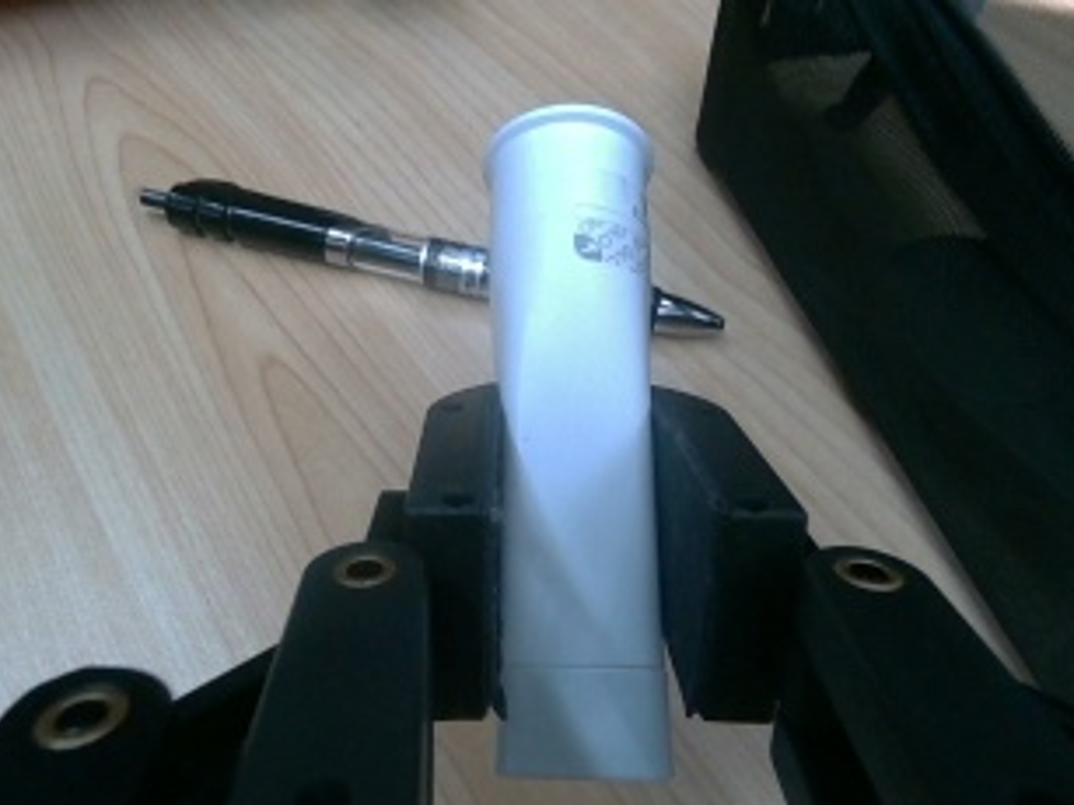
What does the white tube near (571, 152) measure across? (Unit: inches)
0.7 inches
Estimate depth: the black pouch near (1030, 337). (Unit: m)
0.119 meters
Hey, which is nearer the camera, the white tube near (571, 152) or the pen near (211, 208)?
the white tube
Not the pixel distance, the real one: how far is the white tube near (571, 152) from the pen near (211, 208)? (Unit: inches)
4.3 inches
